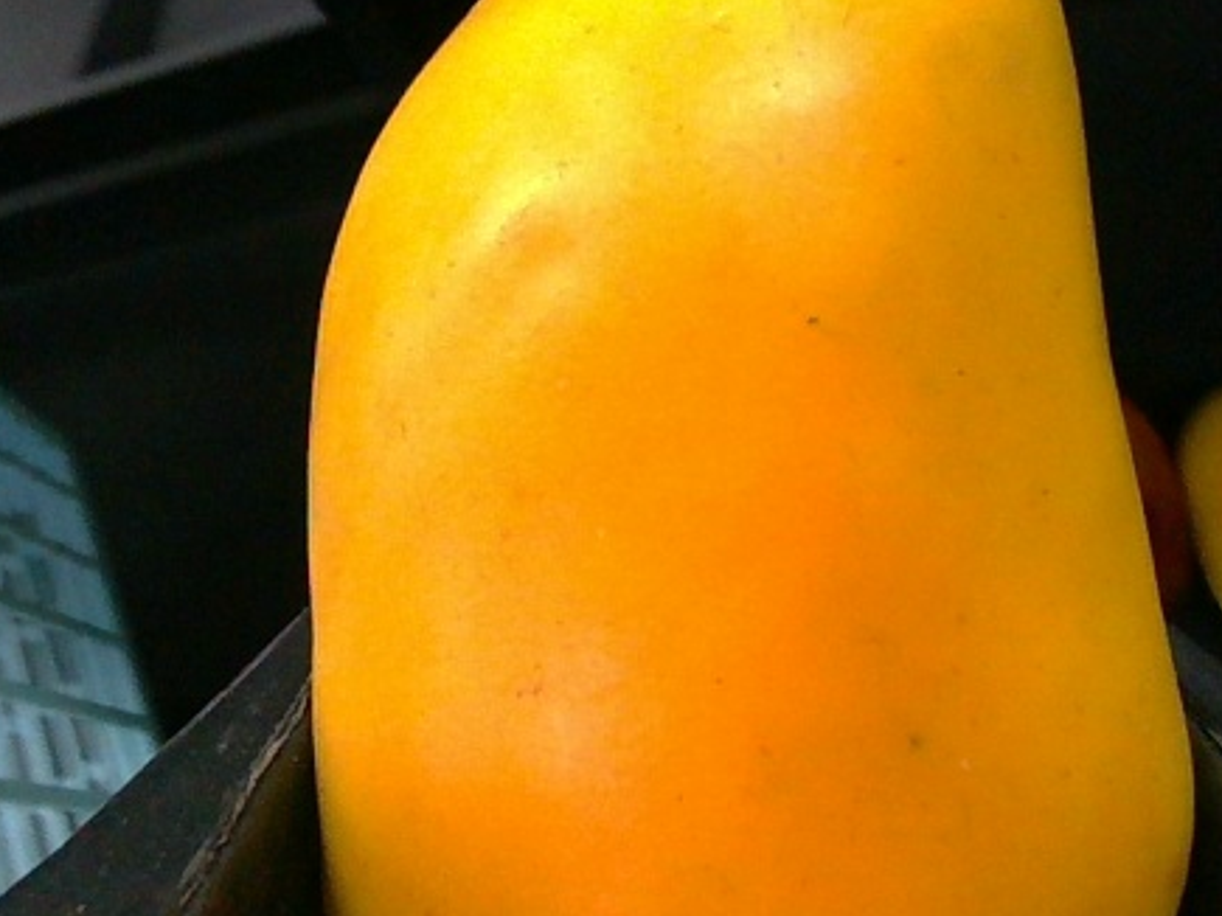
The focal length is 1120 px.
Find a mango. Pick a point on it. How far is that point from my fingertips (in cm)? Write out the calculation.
Where the fingertips would meet: pixel (725, 618), depth ~ 10.0 cm
Mango: pixel (726, 495), depth ~ 6.3 cm
Ahead = object depth - fingertip depth = 6.3 - 10.0 = -3.7 cm
Right of the fingertips ~ -0.3 cm
Down from the fingertips ~ -1.5 cm
Straight-line distance = sqrt(ahead**2 + right**2 + down**2) = sqrt((-3.7)**2 + (-0.3)**2 + (-1.5)**2) = 4.0 cm
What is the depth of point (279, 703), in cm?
7.9
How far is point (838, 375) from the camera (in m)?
0.064
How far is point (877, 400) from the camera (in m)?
0.064
